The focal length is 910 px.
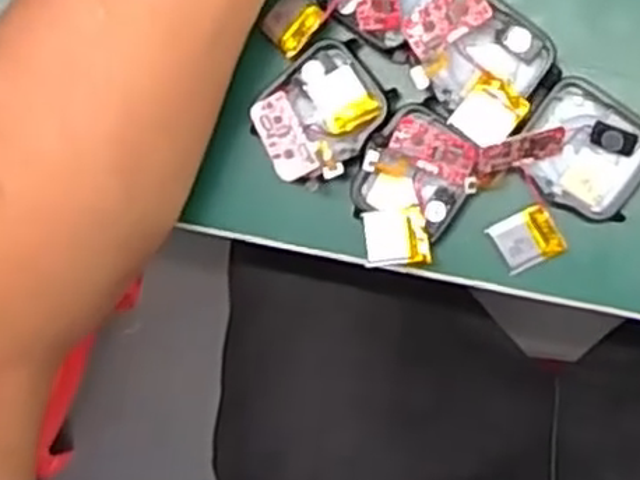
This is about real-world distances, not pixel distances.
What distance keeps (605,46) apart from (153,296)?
0.894 m

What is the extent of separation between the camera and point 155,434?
1.173 metres

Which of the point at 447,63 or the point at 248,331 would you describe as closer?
the point at 447,63

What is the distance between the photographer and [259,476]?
56.4cm

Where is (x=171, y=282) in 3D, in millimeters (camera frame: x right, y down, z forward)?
(-183, 54, 1144)

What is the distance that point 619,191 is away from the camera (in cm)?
30.6

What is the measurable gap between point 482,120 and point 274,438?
317 millimetres

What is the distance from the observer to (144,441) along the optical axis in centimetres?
117.2

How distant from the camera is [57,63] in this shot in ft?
0.956

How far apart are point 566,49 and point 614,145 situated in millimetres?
38

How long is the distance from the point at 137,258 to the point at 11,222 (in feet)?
0.153

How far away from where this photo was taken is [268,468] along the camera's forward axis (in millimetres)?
558

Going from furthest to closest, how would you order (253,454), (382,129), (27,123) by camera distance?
(253,454) > (382,129) > (27,123)

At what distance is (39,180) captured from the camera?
0.294 m

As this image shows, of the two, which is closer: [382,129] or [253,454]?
[382,129]

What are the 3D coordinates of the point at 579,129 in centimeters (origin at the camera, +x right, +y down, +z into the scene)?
(8.9, -3.8, 31.0)

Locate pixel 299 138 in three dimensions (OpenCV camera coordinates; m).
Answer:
(-0.007, -0.036, 0.327)

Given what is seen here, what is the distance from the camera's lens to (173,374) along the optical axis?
1.168 m

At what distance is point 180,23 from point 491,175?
0.112 meters

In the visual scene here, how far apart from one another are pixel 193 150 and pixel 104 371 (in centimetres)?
88.7

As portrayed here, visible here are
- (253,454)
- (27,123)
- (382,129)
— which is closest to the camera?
(27,123)

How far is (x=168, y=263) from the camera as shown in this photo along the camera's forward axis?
1.135 m
